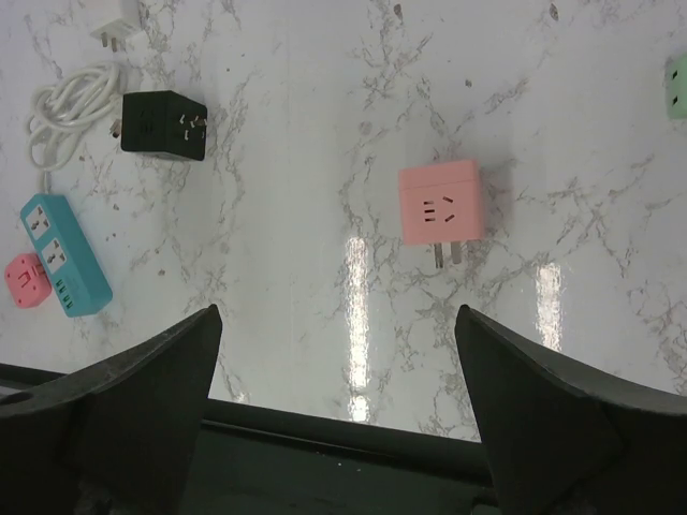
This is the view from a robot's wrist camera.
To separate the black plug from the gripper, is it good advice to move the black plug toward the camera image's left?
Yes
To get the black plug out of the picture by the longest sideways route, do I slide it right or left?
Right
